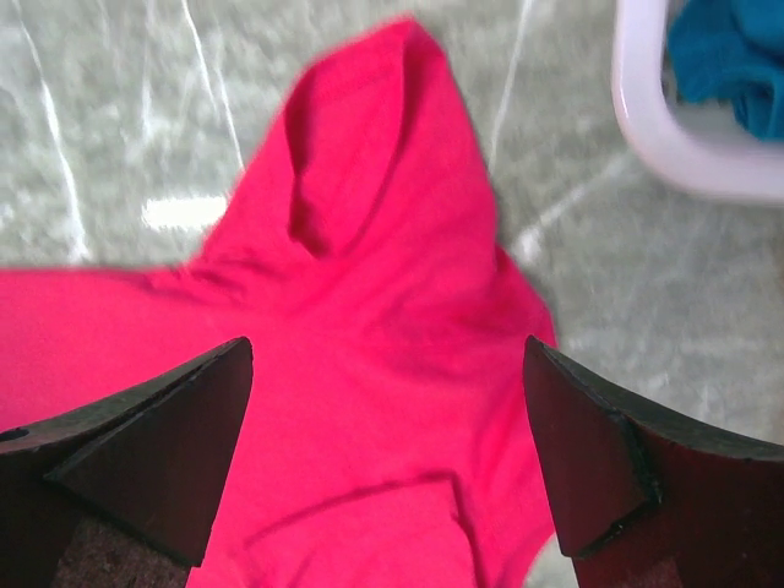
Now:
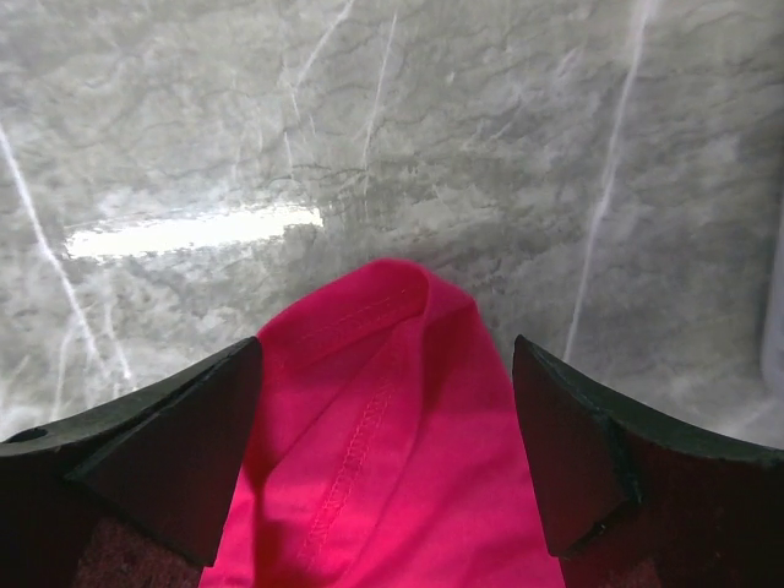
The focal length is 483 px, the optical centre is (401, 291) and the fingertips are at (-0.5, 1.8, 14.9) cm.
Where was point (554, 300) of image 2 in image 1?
[498, 58]
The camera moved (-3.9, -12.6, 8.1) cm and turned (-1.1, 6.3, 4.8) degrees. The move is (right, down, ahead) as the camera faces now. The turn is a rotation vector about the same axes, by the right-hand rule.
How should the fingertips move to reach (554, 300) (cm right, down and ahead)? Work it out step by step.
In image 1: (498, 58)
Lens distortion: small
With the camera's turn undone = (498, 58) rotated by (1.1, -6.3, -4.8) degrees = (424, 45)
Parallax in y = 45 − 300 = -255 px
Pixels from centre = 45 − 291 = -246 px
Depth = (focal length × move down − pixels from centre × move ahead) / parallax = (483 × (-12.6) − (-246) × 8.1) / (-255) = (-6085.8 − (-1992.6)) / (-255) = -4093.2 / (-255) = 16.1 cm
Right of the camera = (x − centre x) × depth / focal length = (554 − 401) × 16.1 / 483 = 5.1 cm
Down from the camera = (y − centre y) × depth / focal length = (300 − 291) × 16.1 / 483 = 0.3 cm
From the fingertips = (right, down, depth) − fingertips = (5.1, 0.3, 16.1) − (-0.5, 1.8, 14.9) = (5.6, -1.5, 1.2) cm
If I closed now, would that point be between the fingertips? no
